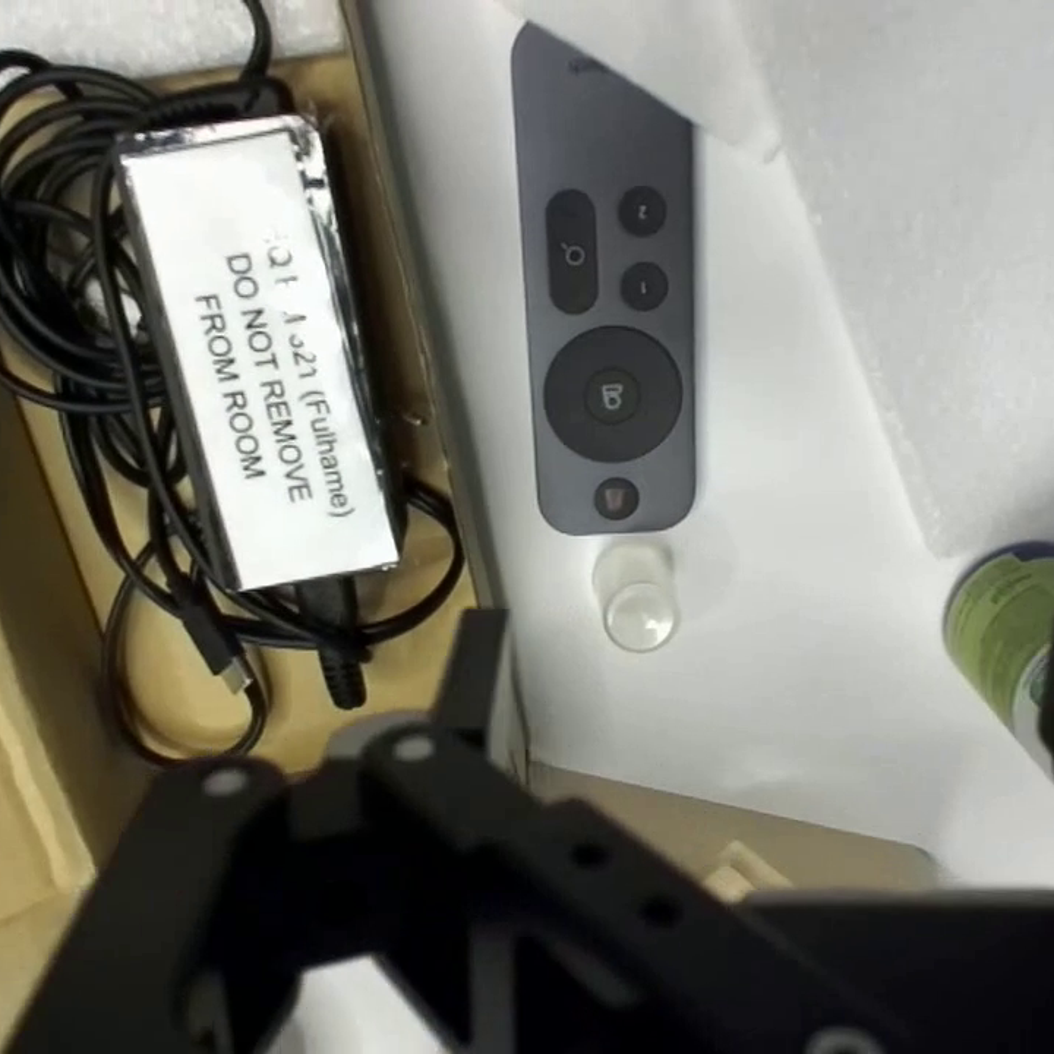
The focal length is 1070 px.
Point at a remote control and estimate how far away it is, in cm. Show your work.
Position in the image: (605, 144)
Opposite edges: (600, 63), (622, 532)
Span in pixels = √((622 − 600)² + (532 − 63)²) = 470 px
Real span ≈ 12.6 cm
Depth = focal length × real span ÷ span in pixels = 1070 × 12.6 ÷ 470 = 28.7 cm
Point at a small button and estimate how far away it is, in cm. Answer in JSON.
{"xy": [644, 207], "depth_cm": 28.5}
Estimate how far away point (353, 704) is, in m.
0.319
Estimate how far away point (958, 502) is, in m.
0.315
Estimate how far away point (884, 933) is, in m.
0.092
